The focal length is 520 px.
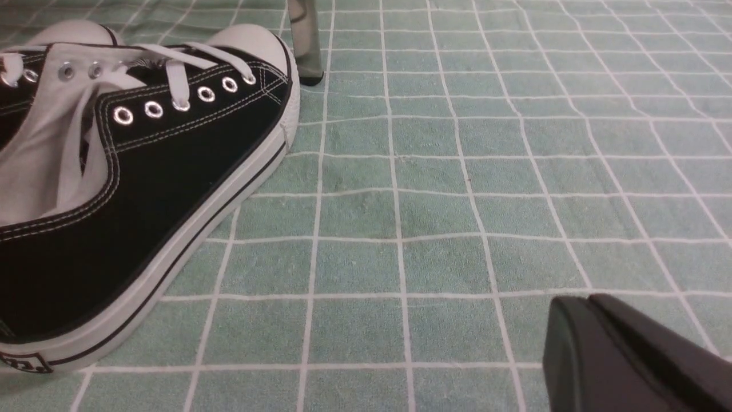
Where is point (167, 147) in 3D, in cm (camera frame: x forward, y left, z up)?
(26.9, 10.8, 3.5)

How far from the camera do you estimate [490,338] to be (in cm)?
25.0

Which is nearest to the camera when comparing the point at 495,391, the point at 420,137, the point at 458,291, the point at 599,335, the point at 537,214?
the point at 599,335

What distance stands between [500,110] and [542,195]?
0.096 m

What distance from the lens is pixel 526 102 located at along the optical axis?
405mm

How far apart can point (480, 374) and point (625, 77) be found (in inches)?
12.59

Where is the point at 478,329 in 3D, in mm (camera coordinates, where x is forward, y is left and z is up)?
(254, -50, -56)

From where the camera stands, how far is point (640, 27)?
510 mm

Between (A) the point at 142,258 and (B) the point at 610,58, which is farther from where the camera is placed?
(B) the point at 610,58

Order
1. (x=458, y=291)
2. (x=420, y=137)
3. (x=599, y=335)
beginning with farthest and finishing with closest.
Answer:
1. (x=420, y=137)
2. (x=458, y=291)
3. (x=599, y=335)

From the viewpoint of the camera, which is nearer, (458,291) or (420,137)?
(458,291)

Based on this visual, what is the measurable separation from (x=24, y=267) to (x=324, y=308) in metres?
0.127

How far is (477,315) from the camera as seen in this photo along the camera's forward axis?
259 millimetres

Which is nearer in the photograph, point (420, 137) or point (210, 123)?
point (210, 123)

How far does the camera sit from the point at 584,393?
0.269 feet

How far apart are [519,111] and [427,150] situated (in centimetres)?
9.0

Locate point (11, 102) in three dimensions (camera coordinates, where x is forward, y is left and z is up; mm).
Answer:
(270, 190, 59)

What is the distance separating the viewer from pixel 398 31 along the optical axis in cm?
48.8

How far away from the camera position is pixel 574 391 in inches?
3.26

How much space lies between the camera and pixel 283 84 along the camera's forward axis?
1.126ft

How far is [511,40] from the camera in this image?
0.480 meters

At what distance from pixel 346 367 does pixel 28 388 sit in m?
0.139

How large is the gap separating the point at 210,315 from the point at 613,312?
20.5cm
